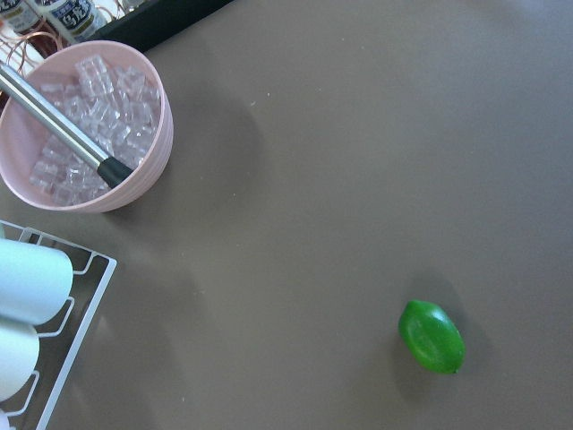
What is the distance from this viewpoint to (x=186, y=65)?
1.847 ft

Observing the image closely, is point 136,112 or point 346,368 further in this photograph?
point 136,112

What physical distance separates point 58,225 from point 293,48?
37.6 centimetres

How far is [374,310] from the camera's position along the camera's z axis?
436 mm

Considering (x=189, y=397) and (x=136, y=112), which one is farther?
(x=136, y=112)

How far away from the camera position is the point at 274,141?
1.674ft

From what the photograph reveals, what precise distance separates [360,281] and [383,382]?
0.103 meters

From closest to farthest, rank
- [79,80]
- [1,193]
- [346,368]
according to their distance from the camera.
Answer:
[346,368]
[79,80]
[1,193]

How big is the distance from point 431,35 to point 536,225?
261mm

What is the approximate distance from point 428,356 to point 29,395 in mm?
431

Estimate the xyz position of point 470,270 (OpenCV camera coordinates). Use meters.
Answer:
(0.190, 0.055, 0.432)

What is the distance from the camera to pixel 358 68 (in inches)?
20.46

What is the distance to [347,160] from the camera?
488mm

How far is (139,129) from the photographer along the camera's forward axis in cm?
47.2

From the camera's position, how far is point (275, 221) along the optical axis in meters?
0.481

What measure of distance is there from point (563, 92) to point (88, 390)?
629 mm

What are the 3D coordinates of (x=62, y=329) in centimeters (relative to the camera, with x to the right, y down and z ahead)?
(-25.8, 12.8, 47.8)

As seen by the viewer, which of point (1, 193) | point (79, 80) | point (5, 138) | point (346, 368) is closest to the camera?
point (346, 368)

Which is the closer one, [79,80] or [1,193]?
[79,80]

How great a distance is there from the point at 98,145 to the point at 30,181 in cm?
10.0

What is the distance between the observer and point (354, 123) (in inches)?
19.68

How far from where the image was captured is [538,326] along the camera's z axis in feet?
1.336

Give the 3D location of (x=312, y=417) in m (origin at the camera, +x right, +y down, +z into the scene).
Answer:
(0.026, 0.199, 0.416)
